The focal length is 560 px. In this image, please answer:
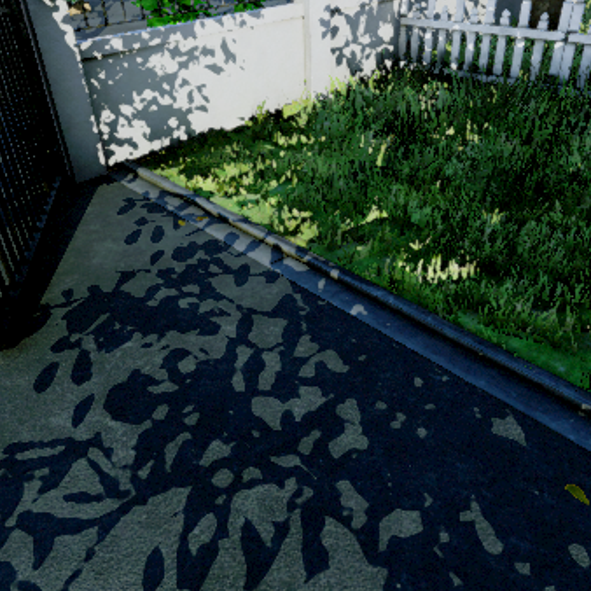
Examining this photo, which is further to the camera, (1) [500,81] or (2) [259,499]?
(1) [500,81]

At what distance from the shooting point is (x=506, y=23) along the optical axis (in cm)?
683

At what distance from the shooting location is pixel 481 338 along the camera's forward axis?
330 centimetres

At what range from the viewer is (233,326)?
3546 millimetres

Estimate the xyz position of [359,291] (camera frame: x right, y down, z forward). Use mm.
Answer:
(429, -32, 3814)

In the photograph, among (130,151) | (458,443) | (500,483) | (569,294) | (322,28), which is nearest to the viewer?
(500,483)

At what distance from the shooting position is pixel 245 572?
87.3 inches

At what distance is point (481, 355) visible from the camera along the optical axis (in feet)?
10.6

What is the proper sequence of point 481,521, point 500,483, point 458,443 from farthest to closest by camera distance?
1. point 458,443
2. point 500,483
3. point 481,521

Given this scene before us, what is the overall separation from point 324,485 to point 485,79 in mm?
6469

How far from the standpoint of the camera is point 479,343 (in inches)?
128

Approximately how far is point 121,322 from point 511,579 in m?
2.60

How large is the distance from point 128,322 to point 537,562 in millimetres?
2617

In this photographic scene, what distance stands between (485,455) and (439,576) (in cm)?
67

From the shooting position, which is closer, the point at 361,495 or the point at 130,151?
the point at 361,495

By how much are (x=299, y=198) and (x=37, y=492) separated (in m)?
3.26

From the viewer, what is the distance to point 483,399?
9.75 ft

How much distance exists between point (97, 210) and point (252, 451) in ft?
10.6

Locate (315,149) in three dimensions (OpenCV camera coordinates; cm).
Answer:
(20, -152, 578)

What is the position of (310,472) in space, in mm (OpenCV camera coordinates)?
(65, 819, 2599)

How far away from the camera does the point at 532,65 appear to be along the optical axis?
655 cm

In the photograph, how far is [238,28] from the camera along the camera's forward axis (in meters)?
6.32
